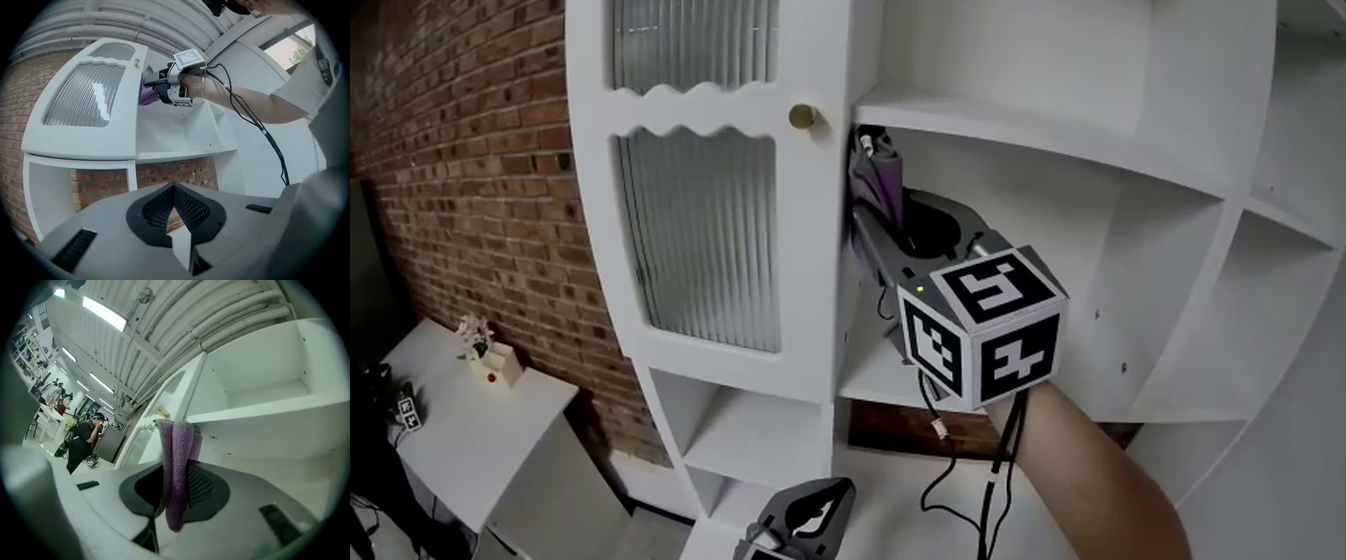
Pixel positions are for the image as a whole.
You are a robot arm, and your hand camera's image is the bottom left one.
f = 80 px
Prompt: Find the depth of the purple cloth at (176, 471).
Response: roughly 3.3 inches

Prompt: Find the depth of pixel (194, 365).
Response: roughly 9.7 inches

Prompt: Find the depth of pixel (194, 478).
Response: roughly 2.9 inches

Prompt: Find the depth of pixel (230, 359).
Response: roughly 9.9 inches

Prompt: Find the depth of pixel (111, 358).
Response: roughly 63.9 inches

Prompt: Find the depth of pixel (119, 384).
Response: roughly 98.0 inches

